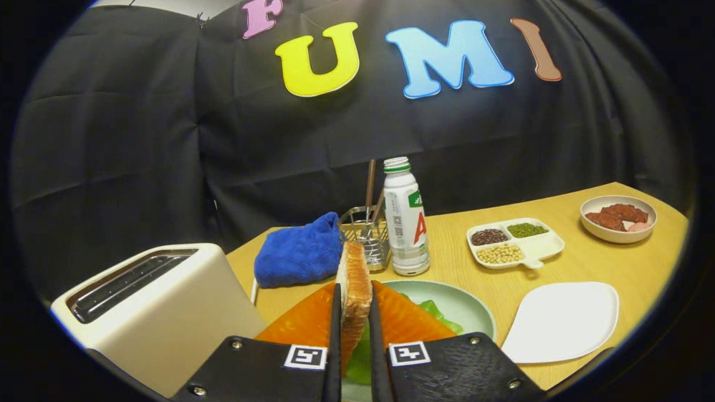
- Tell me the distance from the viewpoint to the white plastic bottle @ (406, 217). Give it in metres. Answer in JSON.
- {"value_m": 0.328}
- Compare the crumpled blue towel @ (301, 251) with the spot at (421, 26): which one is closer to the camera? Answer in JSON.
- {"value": "crumpled blue towel @ (301, 251)"}
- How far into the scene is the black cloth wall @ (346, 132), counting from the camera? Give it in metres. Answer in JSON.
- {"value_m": 0.684}
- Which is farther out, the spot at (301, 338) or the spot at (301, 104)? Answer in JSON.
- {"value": "spot at (301, 104)"}
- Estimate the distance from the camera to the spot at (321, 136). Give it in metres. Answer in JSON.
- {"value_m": 0.709}
